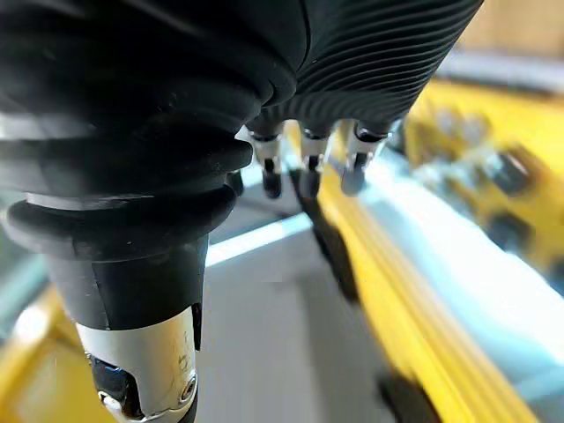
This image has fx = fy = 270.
The spot at <211, 107> has a depth from the camera of 5.8 cm.
The distance between the lens and the spot at <142, 314> is 6.4 cm.
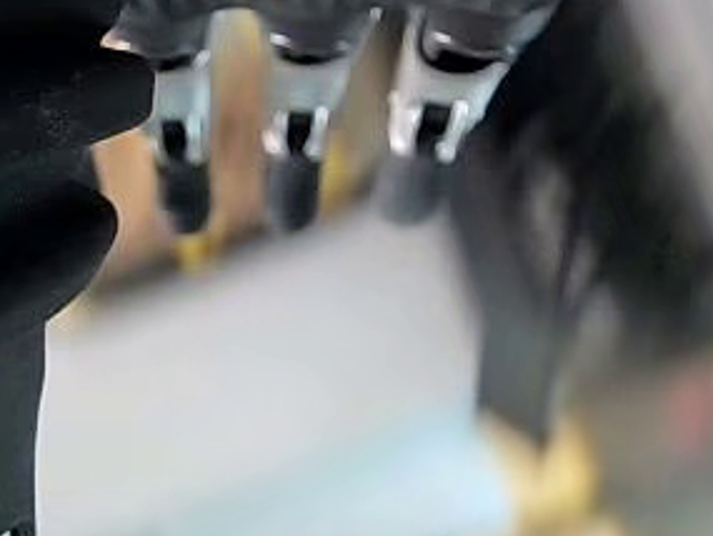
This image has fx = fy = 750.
The spot at <58, 289> has a depth from the camera of 6.7 cm.
The distance between the lens and the spot at <191, 164> is 17.3 cm.
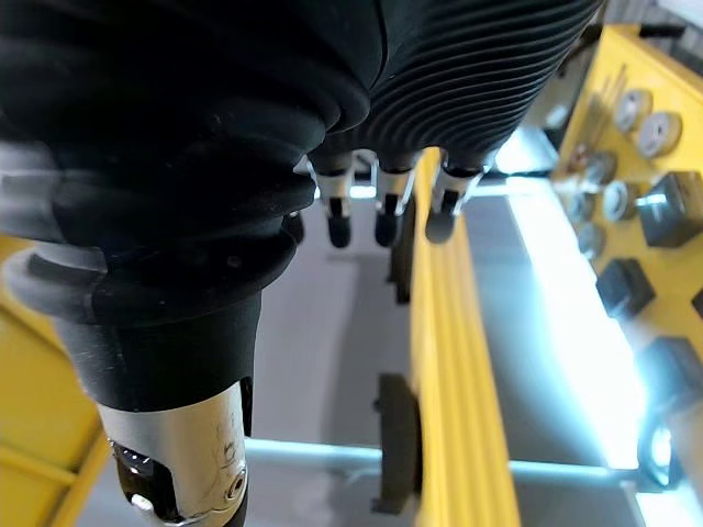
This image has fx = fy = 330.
The spot at <153, 351> has a depth from the camera of 5.8 cm.
The distance between the lens and the spot at <271, 101> is 5.3 cm.
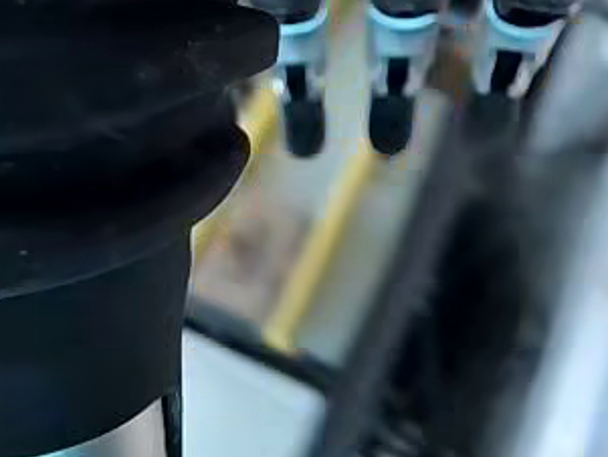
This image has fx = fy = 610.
The spot at <11, 383> has a depth from the camera of 7.2 cm.
The distance between the lens and the spot at <61, 385> is 7.4 cm.
